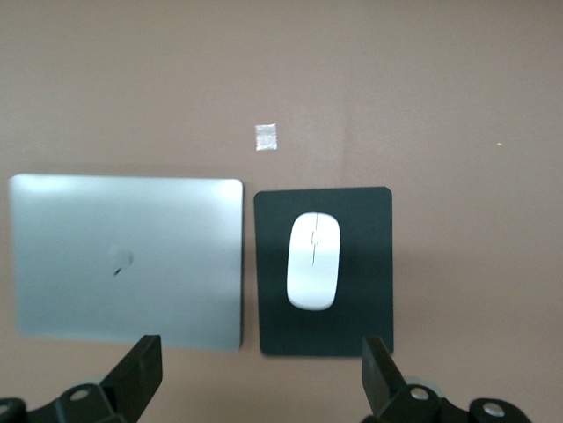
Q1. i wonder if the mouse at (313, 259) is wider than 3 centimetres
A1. Yes

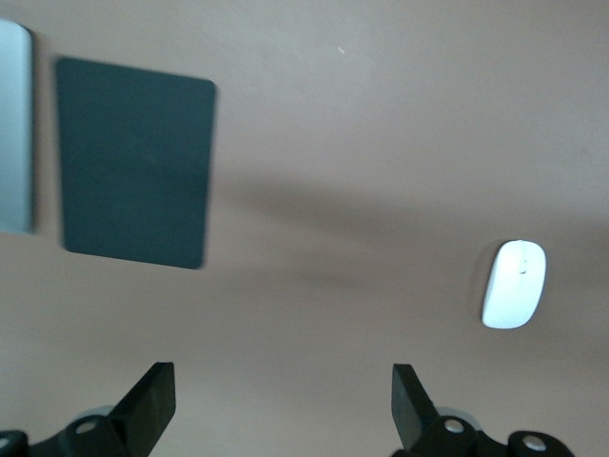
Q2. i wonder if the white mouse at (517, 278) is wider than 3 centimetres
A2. Yes

